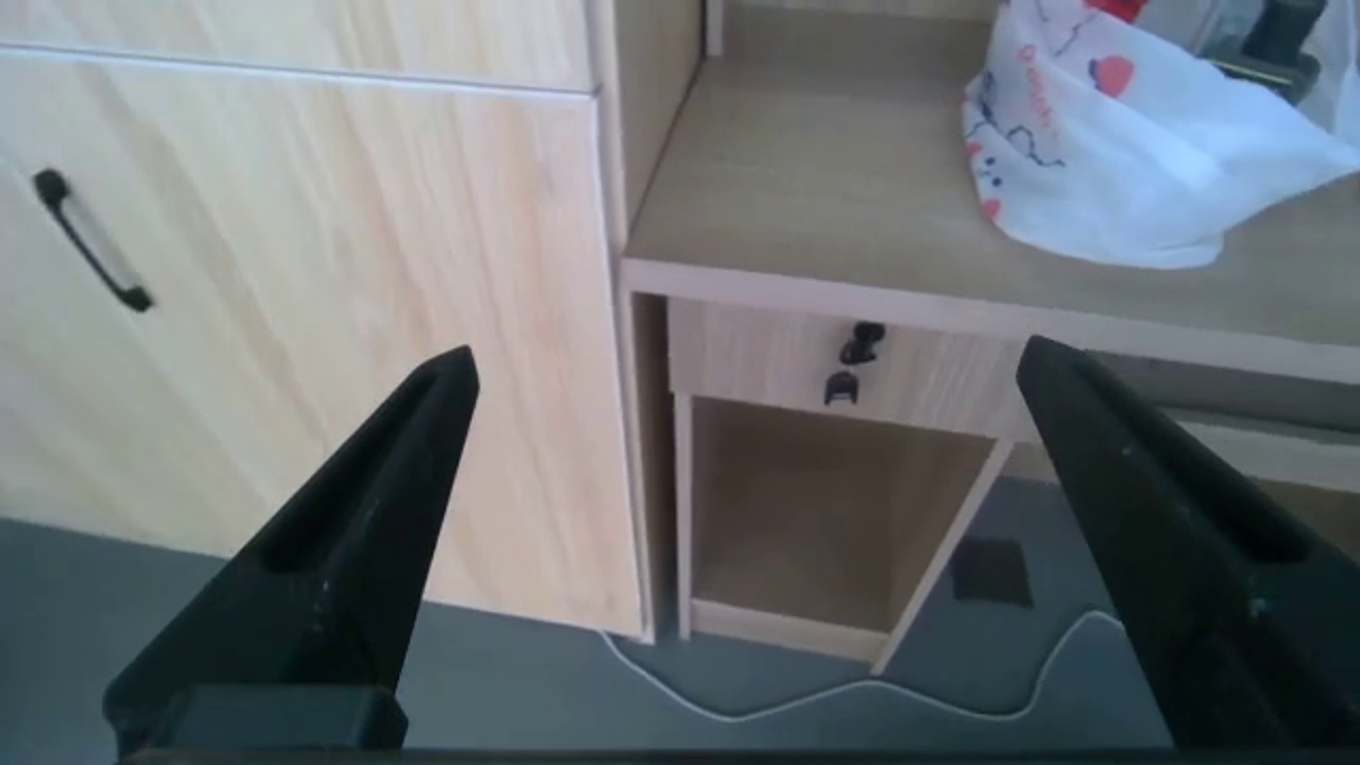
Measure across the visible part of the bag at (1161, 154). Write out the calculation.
Physical size ≈ 13.7 cm
Endpoints: (1161, 39), (1161, 266)
Size in the image = 266 - 39 = 227 px
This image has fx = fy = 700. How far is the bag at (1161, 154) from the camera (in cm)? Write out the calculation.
Distance from the camera = focal length · physical size / size in the image = 700 · 13.7 / 227 = 42.2 cm
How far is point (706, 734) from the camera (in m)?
0.923
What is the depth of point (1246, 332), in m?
0.423
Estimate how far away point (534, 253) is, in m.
0.474
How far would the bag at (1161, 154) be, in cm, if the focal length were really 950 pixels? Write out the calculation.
Distance from the camera = focal length · physical size / size in the image = 950 · 13.7 / 227 = 57.3 cm
